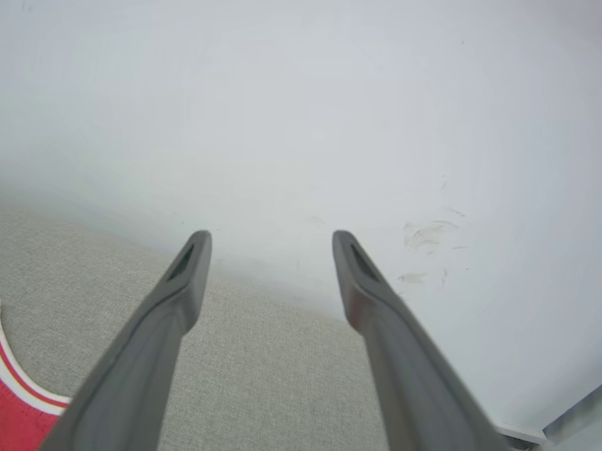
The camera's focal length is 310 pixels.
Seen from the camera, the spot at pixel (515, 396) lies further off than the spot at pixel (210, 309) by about 38 cm.
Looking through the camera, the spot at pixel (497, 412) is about 77 cm away.
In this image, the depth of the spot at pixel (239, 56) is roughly 44 cm.
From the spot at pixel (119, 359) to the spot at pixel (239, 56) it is 47 cm.
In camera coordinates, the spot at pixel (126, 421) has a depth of 5 cm.
